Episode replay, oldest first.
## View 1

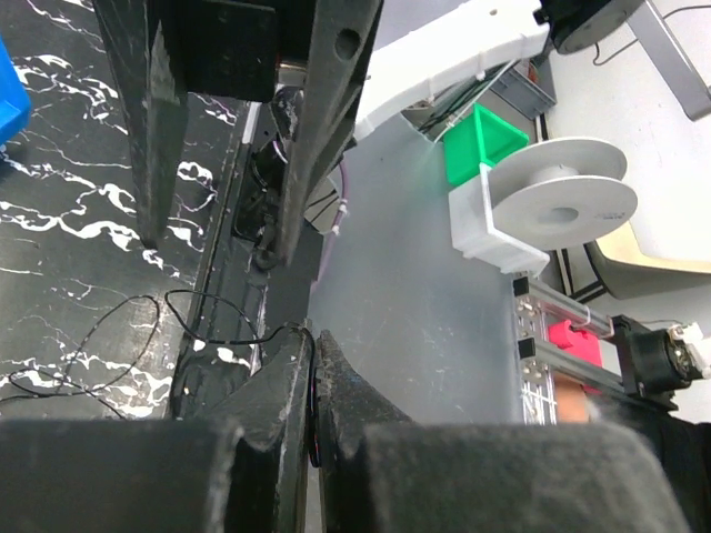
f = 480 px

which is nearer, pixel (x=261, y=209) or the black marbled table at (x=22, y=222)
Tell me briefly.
The black marbled table at (x=22, y=222) is nearer the lens.
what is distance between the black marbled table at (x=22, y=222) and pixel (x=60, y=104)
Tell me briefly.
roughly 132 millimeters
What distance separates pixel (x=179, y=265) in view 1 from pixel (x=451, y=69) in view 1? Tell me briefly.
Somewhere around 316 millimeters.
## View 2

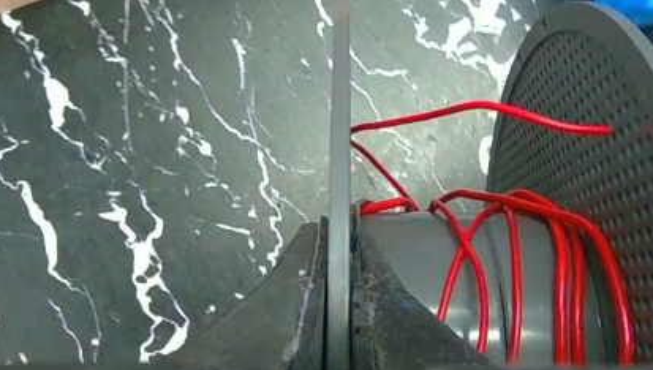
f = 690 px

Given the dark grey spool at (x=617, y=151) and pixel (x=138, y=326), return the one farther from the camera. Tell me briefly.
Pixel (x=138, y=326) is further away.
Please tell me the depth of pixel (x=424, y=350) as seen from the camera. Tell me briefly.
Roughly 82 millimeters from the viewpoint.
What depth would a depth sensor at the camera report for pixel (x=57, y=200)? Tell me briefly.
Maybe 360 millimeters.
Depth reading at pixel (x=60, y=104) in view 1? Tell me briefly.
Depth: 444 millimeters.
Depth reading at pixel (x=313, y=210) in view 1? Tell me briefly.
I'd estimate 599 millimeters.
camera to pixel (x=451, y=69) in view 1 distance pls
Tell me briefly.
About 437 millimeters.
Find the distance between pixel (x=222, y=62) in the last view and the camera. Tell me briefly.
363 millimeters.
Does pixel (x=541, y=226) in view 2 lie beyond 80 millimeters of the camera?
yes
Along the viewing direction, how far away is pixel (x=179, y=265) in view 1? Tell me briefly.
Depth: 466 millimeters.
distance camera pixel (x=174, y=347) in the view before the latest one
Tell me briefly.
I'd estimate 435 millimeters.
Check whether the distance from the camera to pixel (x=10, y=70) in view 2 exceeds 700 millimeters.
no
